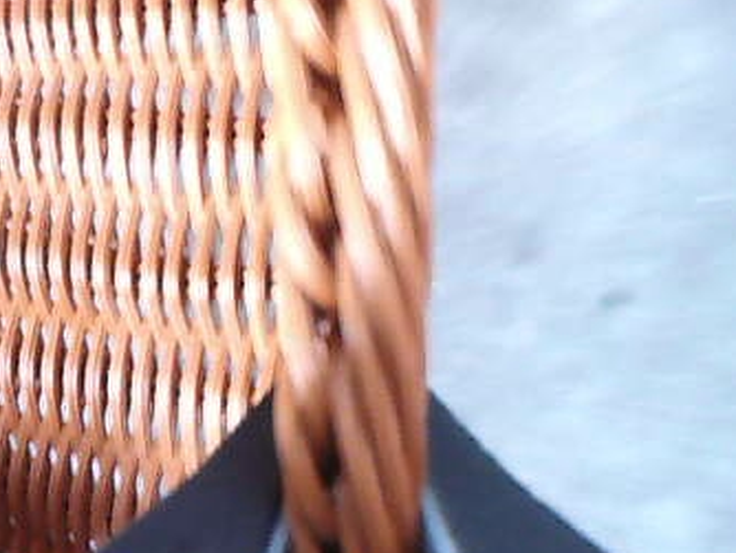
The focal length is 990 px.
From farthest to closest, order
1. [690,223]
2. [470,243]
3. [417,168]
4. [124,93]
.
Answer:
[470,243] → [690,223] → [124,93] → [417,168]

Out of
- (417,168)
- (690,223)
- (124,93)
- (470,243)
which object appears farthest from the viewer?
(470,243)

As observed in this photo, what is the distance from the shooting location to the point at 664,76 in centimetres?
22.8

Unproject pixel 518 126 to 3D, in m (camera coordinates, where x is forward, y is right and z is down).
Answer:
(0.244, 0.038, -0.037)

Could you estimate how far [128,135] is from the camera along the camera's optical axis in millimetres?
176

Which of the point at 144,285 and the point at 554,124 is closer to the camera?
the point at 144,285

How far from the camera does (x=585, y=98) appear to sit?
0.775 ft

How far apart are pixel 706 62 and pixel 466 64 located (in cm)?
5.8

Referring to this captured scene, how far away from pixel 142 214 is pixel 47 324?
31 mm

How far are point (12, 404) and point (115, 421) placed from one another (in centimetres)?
2.7

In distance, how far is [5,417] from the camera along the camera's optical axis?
7.68 inches

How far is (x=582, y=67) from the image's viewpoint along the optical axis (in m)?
0.24

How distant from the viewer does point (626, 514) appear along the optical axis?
0.24m

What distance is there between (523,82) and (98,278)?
118mm

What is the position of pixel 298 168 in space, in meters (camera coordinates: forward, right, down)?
(0.089, -0.006, -0.010)

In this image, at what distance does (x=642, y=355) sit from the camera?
236 mm

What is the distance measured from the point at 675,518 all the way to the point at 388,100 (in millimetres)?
180

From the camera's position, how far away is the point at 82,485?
186 millimetres

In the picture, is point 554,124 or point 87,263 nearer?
point 87,263

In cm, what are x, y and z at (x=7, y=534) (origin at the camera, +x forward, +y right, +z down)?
(19.7, -6.9, 4.9)

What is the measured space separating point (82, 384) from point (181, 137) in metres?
0.05

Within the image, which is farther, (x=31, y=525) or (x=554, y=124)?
(x=554, y=124)

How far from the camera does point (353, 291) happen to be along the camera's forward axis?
3.50 inches
